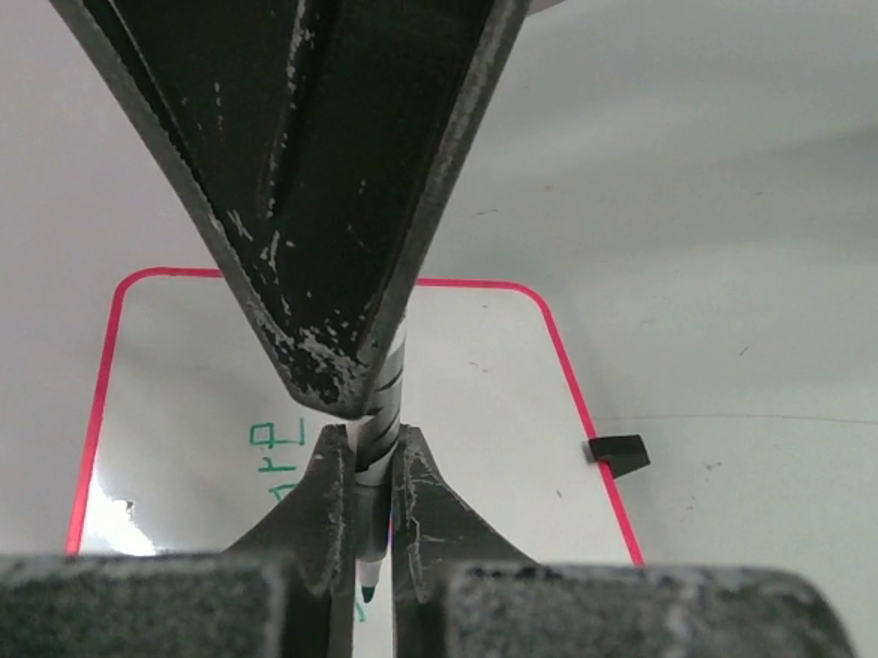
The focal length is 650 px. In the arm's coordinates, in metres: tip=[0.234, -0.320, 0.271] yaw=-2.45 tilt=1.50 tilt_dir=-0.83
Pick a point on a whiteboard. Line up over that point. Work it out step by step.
Whiteboard: pixel (200, 430)
Where the gripper would land: (705, 637)
Error right in the image ≈ -0.174 m
Error up in the image ≈ 0.093 m
Image right, in the arm's axes = (cos(yaw), sin(yaw)) = (cos(-2.45), sin(-2.45)) = (-0.770, -0.638)
Image up, in the arm's axes = (-sin(yaw), cos(yaw)) = (0.638, -0.770)
Move = error right * image right + error up * image up = -0.174 * (-0.770, -0.638) + 0.093 * (0.638, -0.770) = (0.193, 0.039) m
New position = tip + move = (0.234, -0.320) + (0.193, 0.039) = (0.427, -0.281) m
Distance to move = sqrt(0.193^2 + 0.039^2) = 0.197 m
Already lined up (within 0.02 m)? 0.197 >= 0.02, so no
